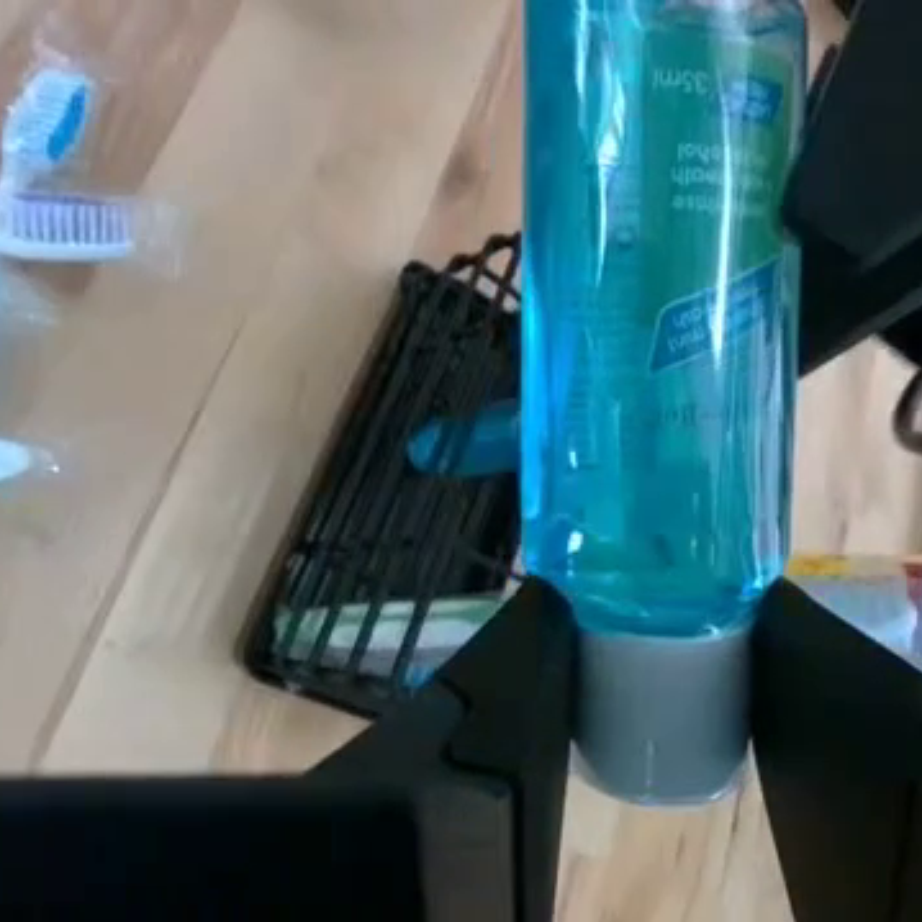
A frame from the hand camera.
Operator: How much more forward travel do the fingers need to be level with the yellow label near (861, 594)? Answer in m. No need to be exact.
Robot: Roughly 0.22 m.
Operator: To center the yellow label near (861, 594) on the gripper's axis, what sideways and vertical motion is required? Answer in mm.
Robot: Move 110 mm right and 121 mm down.
